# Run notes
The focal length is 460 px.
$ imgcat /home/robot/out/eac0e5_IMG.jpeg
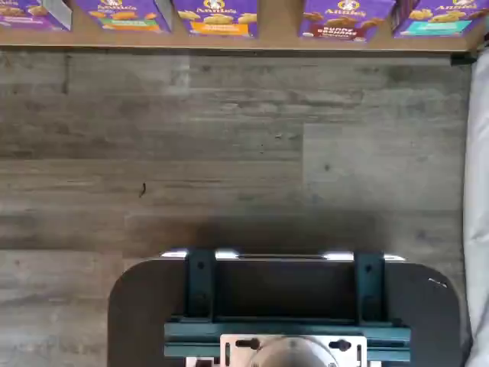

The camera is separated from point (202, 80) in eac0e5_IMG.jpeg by 1000 millimeters.
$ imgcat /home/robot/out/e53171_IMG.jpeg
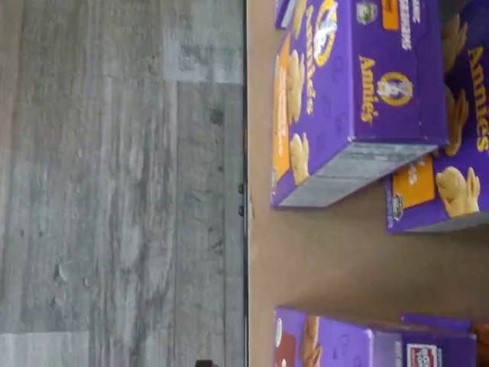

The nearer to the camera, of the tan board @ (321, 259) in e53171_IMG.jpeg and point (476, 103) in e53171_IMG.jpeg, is point (476, 103) in e53171_IMG.jpeg.
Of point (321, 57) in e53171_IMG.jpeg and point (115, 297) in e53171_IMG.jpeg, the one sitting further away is point (115, 297) in e53171_IMG.jpeg.
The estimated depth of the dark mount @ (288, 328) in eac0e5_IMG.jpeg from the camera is 583 millimeters.
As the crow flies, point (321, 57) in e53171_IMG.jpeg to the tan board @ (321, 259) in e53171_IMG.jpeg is 194 millimeters.
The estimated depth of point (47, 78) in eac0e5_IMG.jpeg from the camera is 1012 millimeters.
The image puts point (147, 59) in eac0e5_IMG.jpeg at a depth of 1003 millimeters.
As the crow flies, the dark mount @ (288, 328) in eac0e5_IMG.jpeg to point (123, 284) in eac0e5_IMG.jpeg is 248 millimeters.
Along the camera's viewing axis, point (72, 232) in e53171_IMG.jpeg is 436 millimeters out.
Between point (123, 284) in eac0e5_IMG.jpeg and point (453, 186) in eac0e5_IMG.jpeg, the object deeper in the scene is point (453, 186) in eac0e5_IMG.jpeg.
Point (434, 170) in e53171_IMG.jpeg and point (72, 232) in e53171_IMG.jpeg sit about 322 millimeters from each other.
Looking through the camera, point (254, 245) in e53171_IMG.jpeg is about 390 millimeters away.
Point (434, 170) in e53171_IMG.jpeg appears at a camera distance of 326 millimeters.
